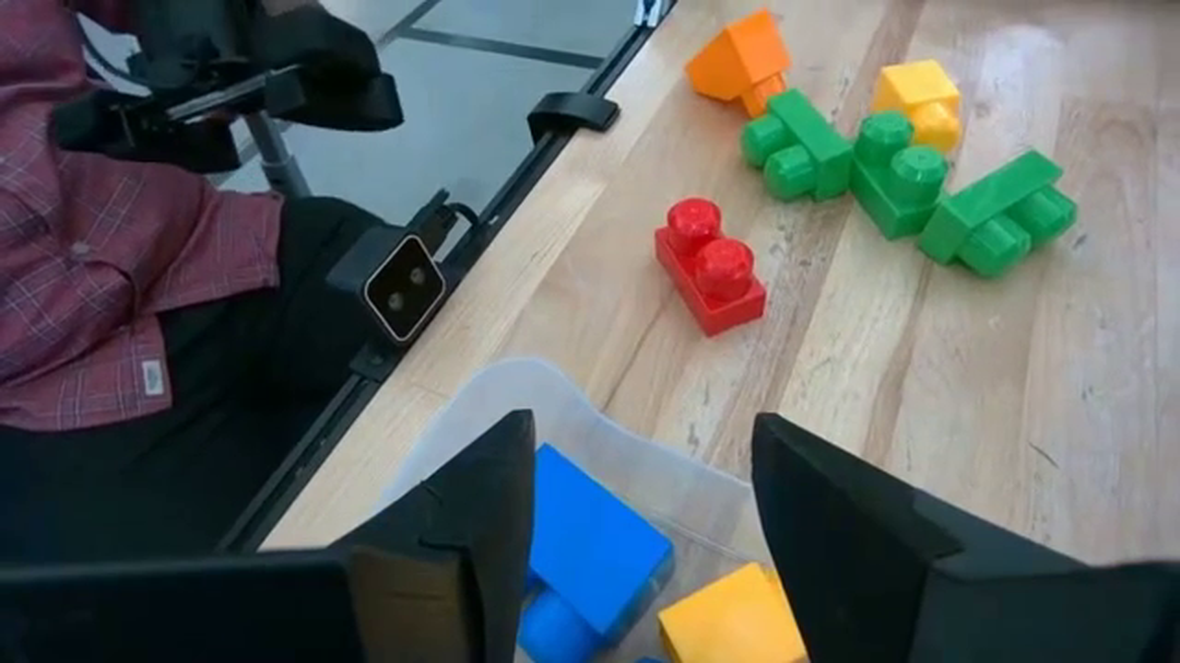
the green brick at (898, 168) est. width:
5.6 cm
